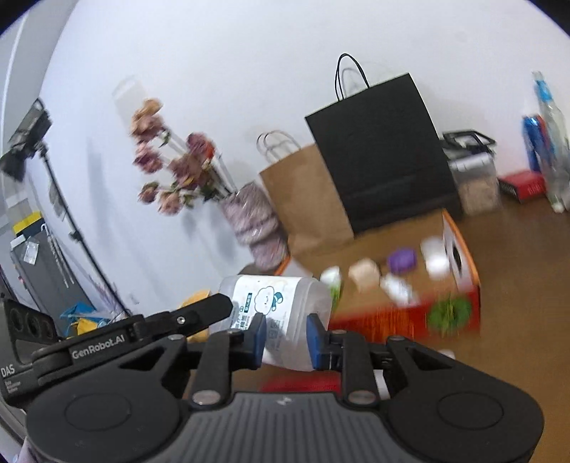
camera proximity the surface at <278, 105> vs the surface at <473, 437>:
The surface at <473, 437>.
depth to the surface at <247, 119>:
67 centimetres.
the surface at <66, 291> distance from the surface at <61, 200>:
199 centimetres.
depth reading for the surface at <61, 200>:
74 centimetres.
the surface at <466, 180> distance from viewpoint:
44 centimetres.
